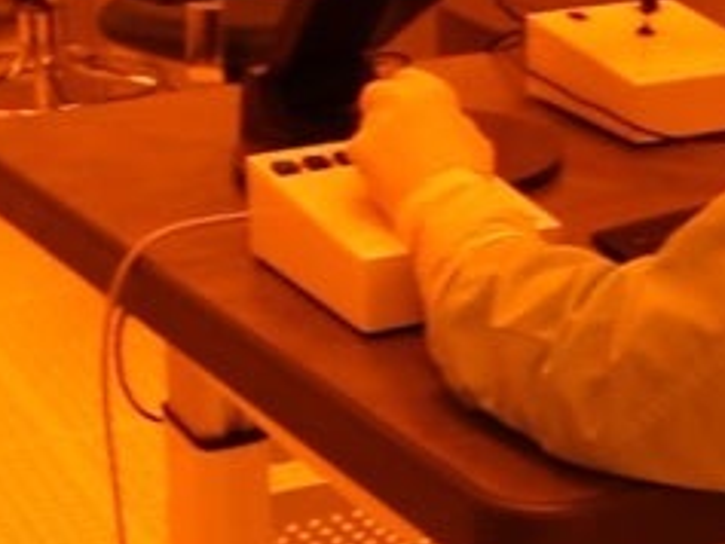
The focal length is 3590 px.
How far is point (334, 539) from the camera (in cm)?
312.1
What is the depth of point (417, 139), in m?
2.627
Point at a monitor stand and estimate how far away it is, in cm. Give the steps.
Location: (341, 74)
Edges: (249, 68), (558, 142)
Size in pixels = √((558 − 249)² + (142 − 68)²) = 318 px
Actual size ≈ 26.1 cm
Distance from the camera = focal length × actual size / size in pixels = 3590 × 26.1 / 318 = 294.7 cm
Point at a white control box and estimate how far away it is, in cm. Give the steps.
Location: (338, 233)
Edges: (246, 187), (549, 230)
Size in pixels = √((549 − 246)² + (230 − 187)²) = 306 px
Actual size ≈ 22.2 cm
Distance from the camera = focal length × actual size / size in pixels = 3590 × 22.2 / 306 = 260.5 cm
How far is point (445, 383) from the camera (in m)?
2.499
